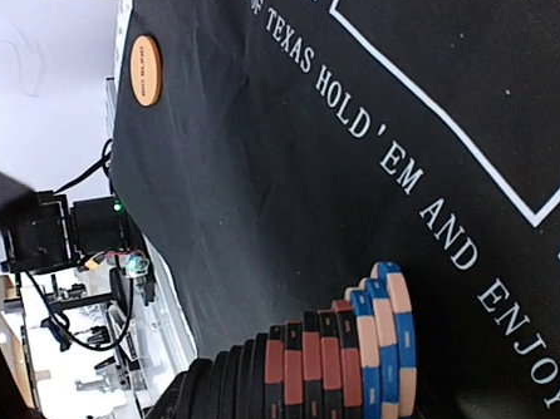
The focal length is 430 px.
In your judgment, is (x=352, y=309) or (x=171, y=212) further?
(x=171, y=212)

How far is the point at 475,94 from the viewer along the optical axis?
0.068 meters

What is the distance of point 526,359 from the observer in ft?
0.220

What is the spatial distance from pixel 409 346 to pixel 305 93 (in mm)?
74

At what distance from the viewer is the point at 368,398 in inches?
2.74

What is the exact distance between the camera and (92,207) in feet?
1.440

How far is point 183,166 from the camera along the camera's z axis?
23.4cm

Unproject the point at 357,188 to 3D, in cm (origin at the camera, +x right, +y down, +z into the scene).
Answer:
(1.9, -0.5, 10.4)

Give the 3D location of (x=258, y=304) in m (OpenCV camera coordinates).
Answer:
(-0.009, 0.039, 0.174)

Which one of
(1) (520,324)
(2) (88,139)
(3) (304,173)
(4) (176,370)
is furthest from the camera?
(2) (88,139)

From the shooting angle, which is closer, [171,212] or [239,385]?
[239,385]

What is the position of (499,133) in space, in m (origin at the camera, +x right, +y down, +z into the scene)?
(0.037, -0.012, 0.066)

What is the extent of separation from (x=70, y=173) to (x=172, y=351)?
424mm

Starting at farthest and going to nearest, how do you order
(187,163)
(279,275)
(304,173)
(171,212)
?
(171,212) > (187,163) > (279,275) > (304,173)

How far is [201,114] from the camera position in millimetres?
194

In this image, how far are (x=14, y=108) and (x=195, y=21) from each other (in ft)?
1.584

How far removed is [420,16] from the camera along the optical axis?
75 mm

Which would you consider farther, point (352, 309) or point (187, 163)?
point (187, 163)

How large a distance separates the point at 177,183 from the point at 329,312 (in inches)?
7.43

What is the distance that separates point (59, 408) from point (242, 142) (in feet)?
10.958

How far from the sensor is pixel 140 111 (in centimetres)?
29.9

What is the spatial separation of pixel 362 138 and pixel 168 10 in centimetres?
17.9

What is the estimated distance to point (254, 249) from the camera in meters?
0.166
